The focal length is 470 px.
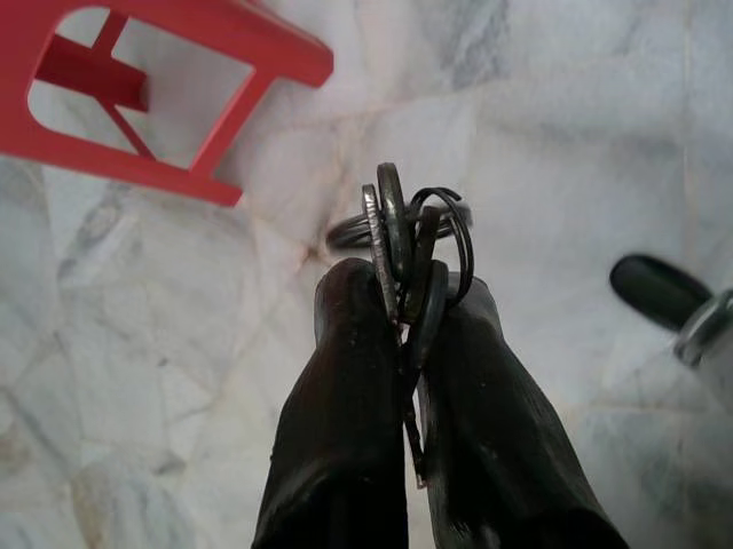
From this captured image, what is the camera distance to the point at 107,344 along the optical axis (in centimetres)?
107.8

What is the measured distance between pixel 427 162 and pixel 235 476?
727 millimetres

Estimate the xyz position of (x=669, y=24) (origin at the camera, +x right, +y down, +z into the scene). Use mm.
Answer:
(360, -301, 551)

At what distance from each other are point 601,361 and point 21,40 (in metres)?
0.752

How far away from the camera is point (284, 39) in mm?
651

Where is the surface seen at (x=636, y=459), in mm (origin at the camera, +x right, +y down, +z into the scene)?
(356, 246, 615)

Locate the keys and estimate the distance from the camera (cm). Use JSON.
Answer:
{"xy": [404, 246], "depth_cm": 7.8}

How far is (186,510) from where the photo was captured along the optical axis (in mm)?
1018

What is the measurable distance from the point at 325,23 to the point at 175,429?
86.4 cm

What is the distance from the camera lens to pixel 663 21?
0.553 m

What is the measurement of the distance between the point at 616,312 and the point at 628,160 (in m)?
0.196

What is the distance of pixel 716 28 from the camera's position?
0.533 meters

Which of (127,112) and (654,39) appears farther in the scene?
(127,112)

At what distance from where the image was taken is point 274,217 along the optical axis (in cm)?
83.2

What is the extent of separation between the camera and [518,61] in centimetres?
62.8

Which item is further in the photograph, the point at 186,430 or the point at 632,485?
the point at 186,430

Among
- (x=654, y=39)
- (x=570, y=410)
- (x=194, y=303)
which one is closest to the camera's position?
(x=654, y=39)

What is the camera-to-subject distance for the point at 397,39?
2.288 feet
